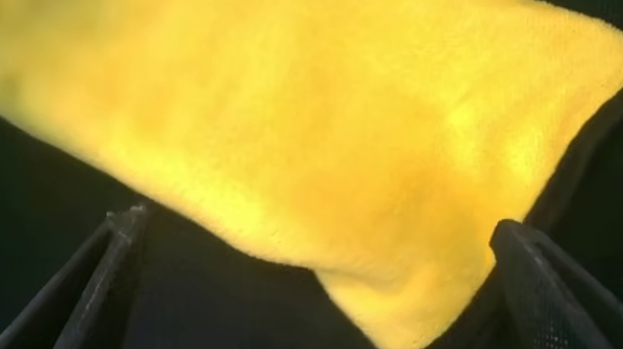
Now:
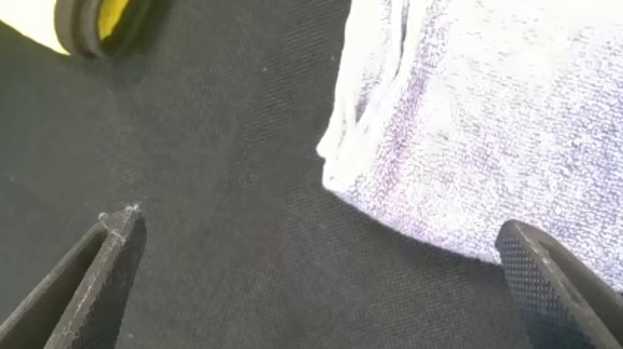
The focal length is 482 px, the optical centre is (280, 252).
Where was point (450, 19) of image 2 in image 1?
out of view
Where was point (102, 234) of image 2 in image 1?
on the gripper
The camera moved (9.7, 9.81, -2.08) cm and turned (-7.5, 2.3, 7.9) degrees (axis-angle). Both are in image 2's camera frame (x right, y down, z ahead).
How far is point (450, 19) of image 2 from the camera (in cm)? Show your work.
Match in image 1: out of view, so can't triangulate
Estimated depth ≈ 17.3 cm
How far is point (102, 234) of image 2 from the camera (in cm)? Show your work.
Match in image 1: it moves with the camera, so can't triangulate
Estimated depth ≈ 10.8 cm
